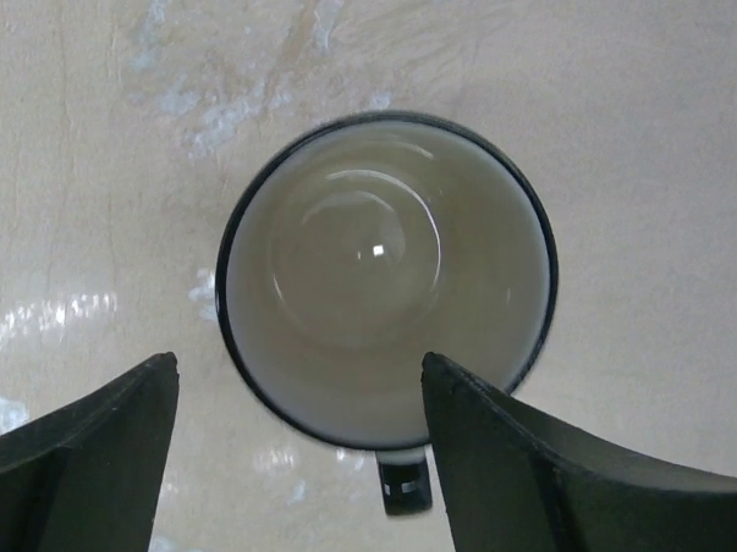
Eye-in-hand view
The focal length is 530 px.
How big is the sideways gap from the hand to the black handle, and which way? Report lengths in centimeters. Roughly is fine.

Right: 3cm

